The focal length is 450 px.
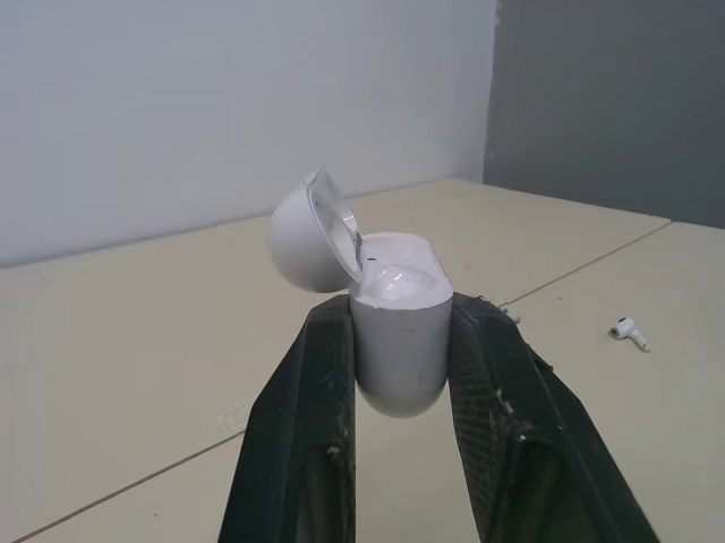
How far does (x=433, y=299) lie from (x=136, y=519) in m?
0.193

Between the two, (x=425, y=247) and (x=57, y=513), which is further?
(x=57, y=513)

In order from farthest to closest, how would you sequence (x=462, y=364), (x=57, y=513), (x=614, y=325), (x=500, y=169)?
(x=500, y=169) > (x=614, y=325) > (x=57, y=513) > (x=462, y=364)

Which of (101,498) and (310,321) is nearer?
(310,321)

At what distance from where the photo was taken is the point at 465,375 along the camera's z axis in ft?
0.250

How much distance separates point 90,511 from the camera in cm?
20.0

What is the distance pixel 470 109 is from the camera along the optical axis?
0.851 metres

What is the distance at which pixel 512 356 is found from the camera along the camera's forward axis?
2.70 inches

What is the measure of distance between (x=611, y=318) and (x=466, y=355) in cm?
31.9

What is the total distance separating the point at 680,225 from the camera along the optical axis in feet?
1.836

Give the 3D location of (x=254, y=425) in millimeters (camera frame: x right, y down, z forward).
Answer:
(-15, 22, 63)

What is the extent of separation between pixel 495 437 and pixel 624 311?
13.61 inches

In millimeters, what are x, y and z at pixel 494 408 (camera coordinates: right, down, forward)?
(19, 20, 64)

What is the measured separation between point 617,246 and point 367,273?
488 mm

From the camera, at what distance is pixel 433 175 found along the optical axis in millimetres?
852

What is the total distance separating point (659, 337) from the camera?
315 millimetres

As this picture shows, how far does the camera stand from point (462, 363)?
77 millimetres

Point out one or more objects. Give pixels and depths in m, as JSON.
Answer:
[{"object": "white earbud case", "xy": [395, 327], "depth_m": 0.080}, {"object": "small earbud", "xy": [627, 330], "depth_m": 0.314}]
